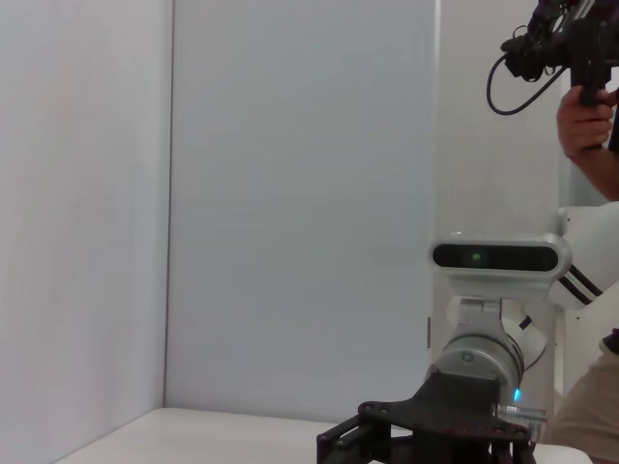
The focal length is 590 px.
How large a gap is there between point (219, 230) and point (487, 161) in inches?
33.58

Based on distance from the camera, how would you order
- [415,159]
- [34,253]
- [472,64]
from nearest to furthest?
[34,253], [415,159], [472,64]

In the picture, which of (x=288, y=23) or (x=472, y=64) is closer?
(x=288, y=23)

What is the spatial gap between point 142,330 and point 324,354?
0.792ft

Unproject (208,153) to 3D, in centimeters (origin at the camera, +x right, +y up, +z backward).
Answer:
(-13.3, 11.5, -82.9)

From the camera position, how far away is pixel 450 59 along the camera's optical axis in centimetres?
132.0

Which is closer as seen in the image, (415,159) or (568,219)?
(415,159)

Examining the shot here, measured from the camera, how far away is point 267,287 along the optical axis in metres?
0.802

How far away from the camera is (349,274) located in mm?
777

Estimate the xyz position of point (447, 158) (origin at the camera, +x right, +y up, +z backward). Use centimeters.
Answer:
(32.5, 17.3, -133.1)

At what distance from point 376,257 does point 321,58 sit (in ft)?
0.915

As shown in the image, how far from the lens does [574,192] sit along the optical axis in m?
1.503

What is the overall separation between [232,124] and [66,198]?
10.54 inches

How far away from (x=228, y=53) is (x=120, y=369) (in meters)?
0.449

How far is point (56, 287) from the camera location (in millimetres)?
622

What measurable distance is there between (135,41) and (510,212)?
99.6 cm

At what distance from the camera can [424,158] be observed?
76.0 centimetres

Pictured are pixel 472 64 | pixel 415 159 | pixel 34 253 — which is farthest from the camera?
pixel 472 64

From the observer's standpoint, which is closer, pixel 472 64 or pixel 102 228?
pixel 102 228

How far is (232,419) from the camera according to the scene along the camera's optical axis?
79.2 cm

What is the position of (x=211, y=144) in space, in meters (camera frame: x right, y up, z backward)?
(-0.129, 0.127, -0.829)

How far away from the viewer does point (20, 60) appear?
57.6cm

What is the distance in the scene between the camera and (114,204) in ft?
2.368
